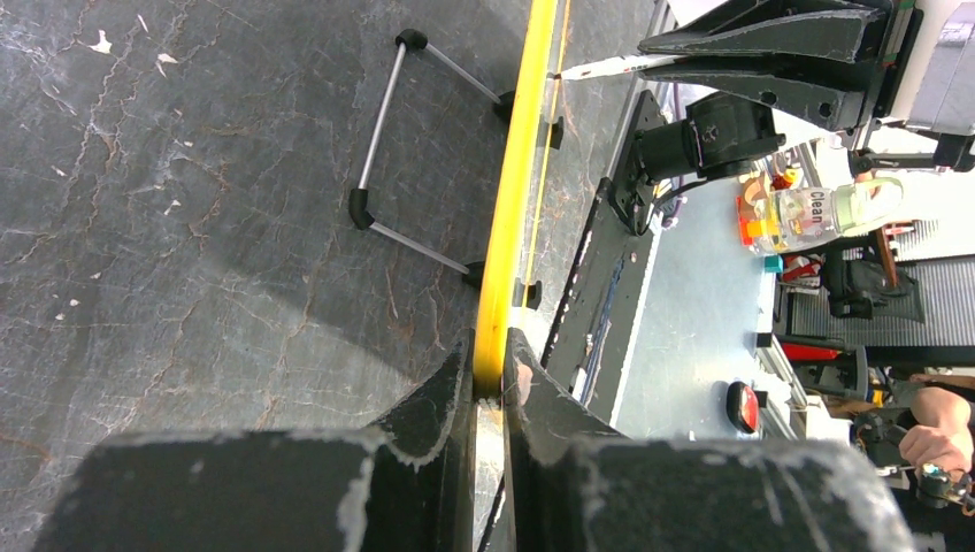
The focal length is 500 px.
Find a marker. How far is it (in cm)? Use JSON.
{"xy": [624, 63], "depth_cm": 30.6}
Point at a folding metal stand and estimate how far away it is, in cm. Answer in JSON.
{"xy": [411, 40], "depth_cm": 35.5}
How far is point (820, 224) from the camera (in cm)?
85.2
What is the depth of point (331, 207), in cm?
30.2
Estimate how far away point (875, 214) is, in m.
0.807
